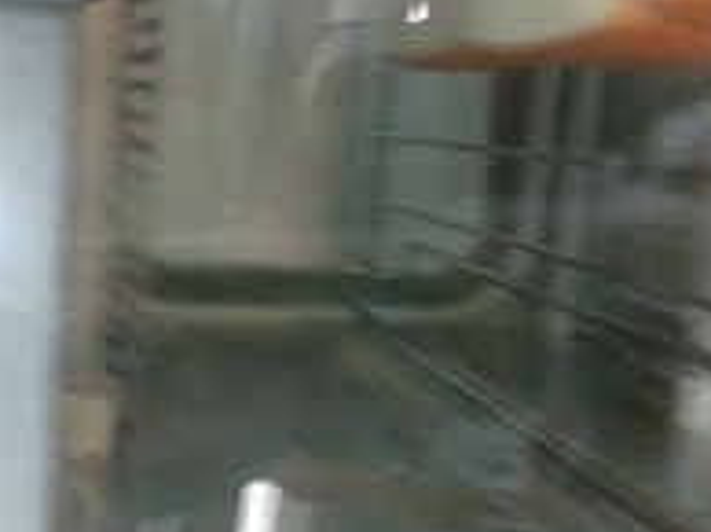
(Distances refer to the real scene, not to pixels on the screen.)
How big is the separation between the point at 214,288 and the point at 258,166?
0.037 m

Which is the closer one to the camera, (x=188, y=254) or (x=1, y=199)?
(x=1, y=199)

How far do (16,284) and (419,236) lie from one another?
22.4cm

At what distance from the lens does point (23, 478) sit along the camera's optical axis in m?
0.116

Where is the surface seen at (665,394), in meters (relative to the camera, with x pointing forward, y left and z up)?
(0.241, -0.067, -0.028)

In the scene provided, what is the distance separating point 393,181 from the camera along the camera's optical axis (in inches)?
12.89

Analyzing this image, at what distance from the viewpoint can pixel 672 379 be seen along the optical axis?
9.63 inches

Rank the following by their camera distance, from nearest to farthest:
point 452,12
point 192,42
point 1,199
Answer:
point 1,199 → point 452,12 → point 192,42

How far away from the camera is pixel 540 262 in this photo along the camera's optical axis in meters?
0.321

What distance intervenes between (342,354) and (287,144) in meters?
0.072

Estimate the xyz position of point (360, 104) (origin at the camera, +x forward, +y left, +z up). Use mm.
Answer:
(324, -2, 47)

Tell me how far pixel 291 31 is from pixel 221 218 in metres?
0.057

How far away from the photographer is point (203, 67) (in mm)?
314

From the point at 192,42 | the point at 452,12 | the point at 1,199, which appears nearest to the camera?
the point at 1,199

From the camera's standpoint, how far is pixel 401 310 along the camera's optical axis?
320 mm

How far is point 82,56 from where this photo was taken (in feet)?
0.358

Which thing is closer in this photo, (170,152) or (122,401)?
(122,401)

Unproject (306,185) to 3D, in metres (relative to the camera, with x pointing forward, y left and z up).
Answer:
(0.322, 0.014, 0.023)

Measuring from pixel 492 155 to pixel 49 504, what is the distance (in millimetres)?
237

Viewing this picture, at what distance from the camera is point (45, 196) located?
111mm

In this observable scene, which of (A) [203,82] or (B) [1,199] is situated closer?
(B) [1,199]

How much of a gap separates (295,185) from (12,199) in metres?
0.212

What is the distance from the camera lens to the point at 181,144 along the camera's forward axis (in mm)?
314
